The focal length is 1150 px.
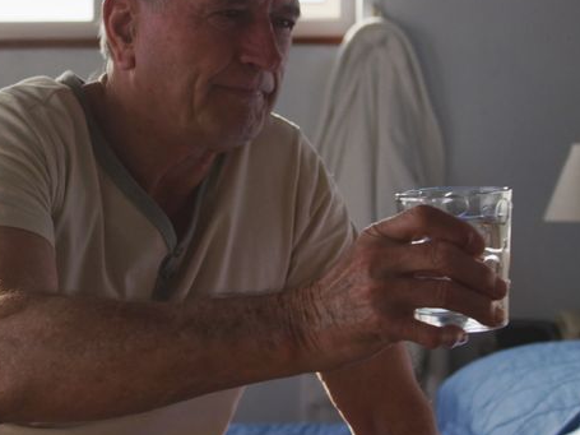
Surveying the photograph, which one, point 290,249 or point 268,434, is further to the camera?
point 268,434

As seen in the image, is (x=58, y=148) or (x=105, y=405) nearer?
(x=105, y=405)

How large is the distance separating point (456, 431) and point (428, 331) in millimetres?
1801

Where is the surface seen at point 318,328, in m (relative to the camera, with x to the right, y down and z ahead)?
(0.02, 0.08, 0.82)

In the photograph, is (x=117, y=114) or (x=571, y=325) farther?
(x=571, y=325)

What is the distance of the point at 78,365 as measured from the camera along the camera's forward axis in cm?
86

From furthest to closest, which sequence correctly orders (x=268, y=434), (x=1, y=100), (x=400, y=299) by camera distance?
(x=268, y=434) > (x=1, y=100) > (x=400, y=299)

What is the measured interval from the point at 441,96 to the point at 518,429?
5.66ft

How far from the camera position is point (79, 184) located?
1.24 m

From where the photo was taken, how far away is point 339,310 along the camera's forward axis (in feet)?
2.63

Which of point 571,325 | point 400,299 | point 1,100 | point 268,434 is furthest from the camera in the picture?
point 571,325

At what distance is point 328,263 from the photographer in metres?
1.41

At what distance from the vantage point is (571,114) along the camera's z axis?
146 inches

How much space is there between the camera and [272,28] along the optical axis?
4.01ft

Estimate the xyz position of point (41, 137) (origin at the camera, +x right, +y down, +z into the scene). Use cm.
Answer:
(-26, -8, 118)

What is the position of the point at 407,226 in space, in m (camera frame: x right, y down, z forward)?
(0.08, 0.01, 0.78)

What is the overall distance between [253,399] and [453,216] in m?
2.99

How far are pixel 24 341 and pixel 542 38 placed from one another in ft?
10.0

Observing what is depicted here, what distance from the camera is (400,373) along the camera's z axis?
1.33 metres

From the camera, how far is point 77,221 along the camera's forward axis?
4.05 feet

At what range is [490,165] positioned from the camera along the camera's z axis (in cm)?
370

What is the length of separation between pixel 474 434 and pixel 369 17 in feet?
5.54

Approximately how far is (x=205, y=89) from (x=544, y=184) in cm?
262
